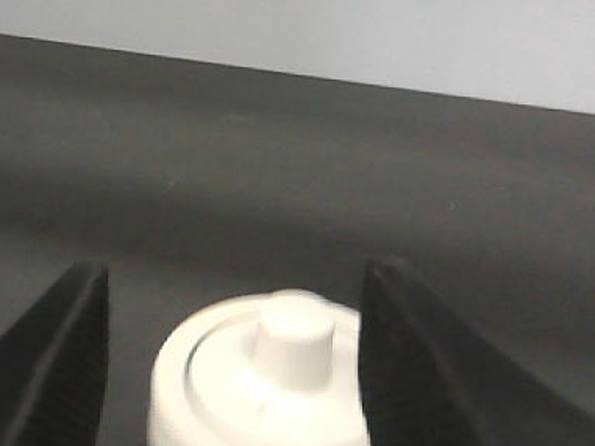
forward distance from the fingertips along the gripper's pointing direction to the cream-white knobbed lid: 60 mm
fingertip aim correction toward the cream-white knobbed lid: Right 6 mm / down 78 mm
